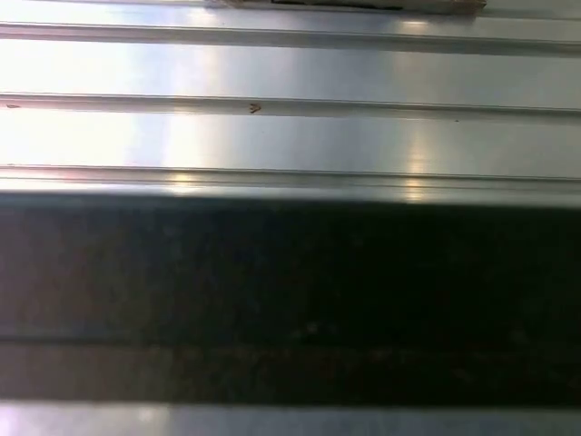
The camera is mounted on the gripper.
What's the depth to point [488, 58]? 0.205 metres
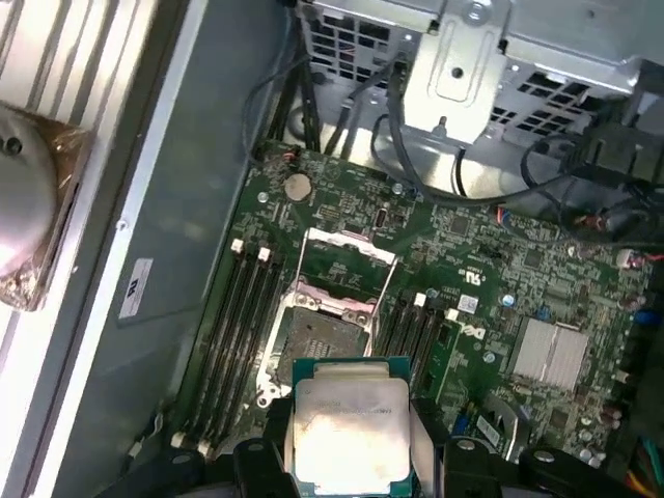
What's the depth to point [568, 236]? 0.294 metres
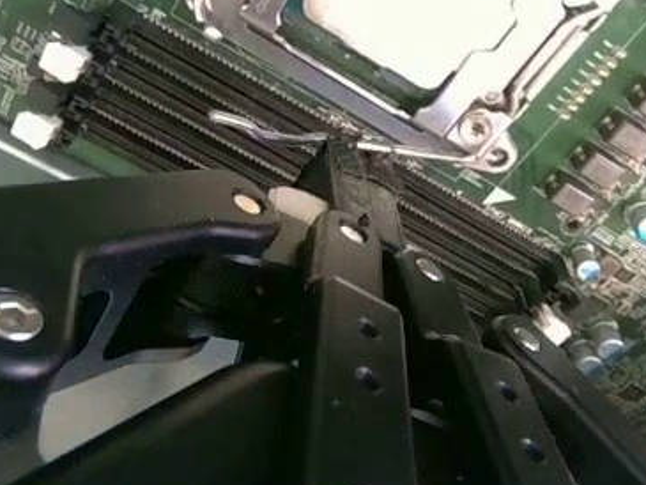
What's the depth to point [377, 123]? 0.181 metres
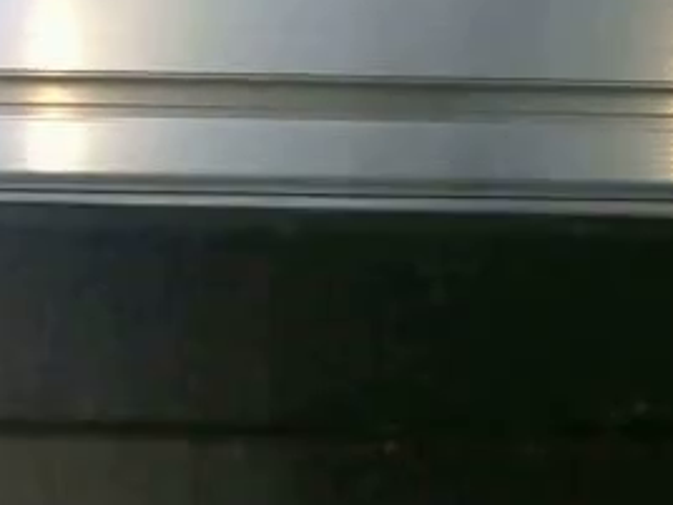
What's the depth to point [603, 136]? 0.218 metres
